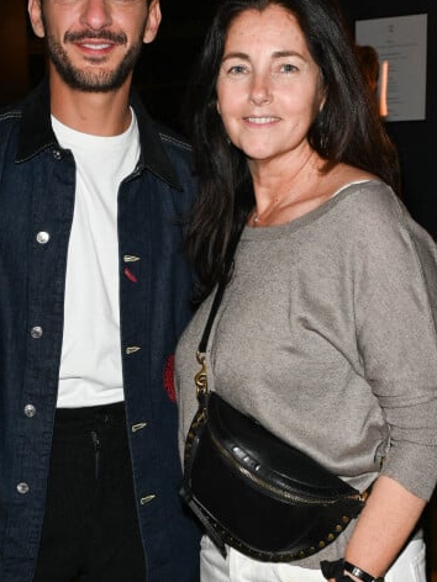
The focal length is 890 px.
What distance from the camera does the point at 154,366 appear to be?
1488mm

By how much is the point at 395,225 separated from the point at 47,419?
623 mm

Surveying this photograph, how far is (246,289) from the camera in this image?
1.28 metres

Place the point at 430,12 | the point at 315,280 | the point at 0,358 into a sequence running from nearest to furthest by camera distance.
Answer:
the point at 315,280 → the point at 0,358 → the point at 430,12

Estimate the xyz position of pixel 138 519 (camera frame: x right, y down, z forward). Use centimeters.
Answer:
(-13, 38, 146)

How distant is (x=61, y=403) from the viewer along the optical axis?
1437 mm

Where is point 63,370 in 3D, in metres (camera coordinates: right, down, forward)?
(-0.25, 0.13, 1.43)

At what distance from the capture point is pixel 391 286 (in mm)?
1144

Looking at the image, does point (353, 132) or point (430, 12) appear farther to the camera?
point (430, 12)

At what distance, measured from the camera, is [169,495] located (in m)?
1.49

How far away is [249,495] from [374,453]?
0.18 meters

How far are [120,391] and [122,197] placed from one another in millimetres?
322

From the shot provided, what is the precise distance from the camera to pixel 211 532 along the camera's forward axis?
1317 millimetres

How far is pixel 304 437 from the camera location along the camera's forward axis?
1.22m

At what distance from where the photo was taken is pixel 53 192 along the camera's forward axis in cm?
144

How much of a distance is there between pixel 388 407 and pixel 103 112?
2.27ft

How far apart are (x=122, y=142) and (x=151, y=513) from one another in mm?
631

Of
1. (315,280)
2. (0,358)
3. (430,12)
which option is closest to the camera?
(315,280)

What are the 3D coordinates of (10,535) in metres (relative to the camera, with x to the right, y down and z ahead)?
(-0.33, 0.39, 1.38)

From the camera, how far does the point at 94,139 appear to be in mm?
1512

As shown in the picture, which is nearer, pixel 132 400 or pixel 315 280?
pixel 315 280

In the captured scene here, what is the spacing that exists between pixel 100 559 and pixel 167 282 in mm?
479

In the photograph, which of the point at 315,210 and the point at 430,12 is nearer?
the point at 315,210
